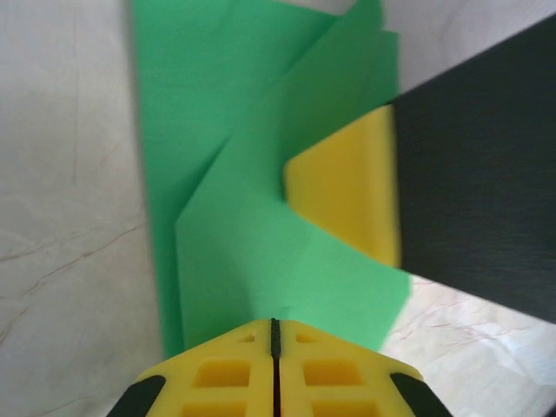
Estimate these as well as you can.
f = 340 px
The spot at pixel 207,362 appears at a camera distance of 70 mm.
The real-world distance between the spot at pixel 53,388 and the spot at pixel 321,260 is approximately 80 mm.
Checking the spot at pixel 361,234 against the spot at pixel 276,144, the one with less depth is the spot at pixel 361,234.
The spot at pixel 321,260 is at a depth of 114 mm.
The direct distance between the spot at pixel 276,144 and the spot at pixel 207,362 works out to 60 mm.
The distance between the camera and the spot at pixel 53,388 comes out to 78 mm.
